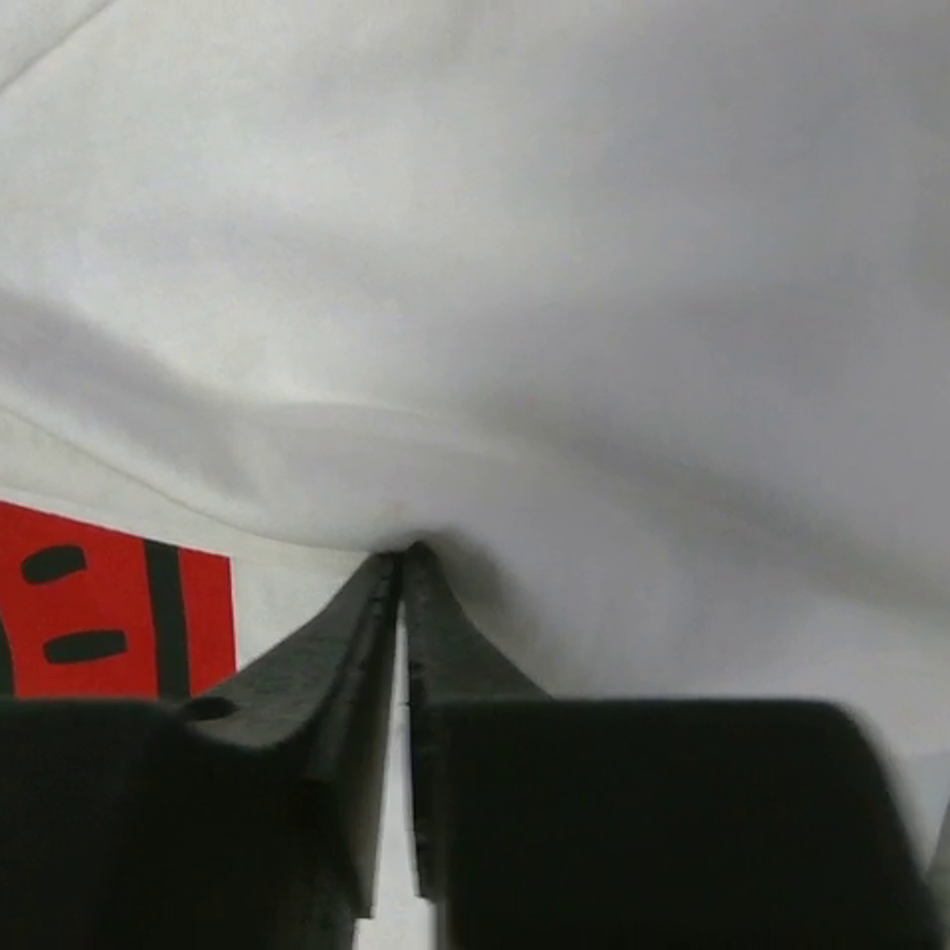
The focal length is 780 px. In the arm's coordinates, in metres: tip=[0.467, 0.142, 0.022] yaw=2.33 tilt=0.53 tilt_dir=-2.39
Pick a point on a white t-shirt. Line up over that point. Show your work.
White t-shirt: at (640, 305)
Going straight down, the gripper lands at: (402, 562)
Gap right in the picture ≈ 0.041 m
Gap up in the picture ≈ 0.049 m
Picture right, in the arm's axes = (cos(yaw), sin(yaw)) = (cos(2.33), sin(2.33)) = (-0.688, 0.725)
Picture up, in the arm's axes = (-sin(yaw), cos(yaw)) = (-0.725, -0.688)
Move = gap right · picture right + gap up · picture up = 0.041 · (-0.688, 0.725) + 0.049 · (-0.725, -0.688) = (-0.064, -0.004) m
New position = tip + move = (0.467, 0.142) + (-0.064, -0.004) = (0.403, 0.138) m
Length of the move = √((-0.064)² + (-0.004)²) = 0.064 m
Lined up to begin with (within 0.02 m)? 0.064 ≥ 0.02, so no
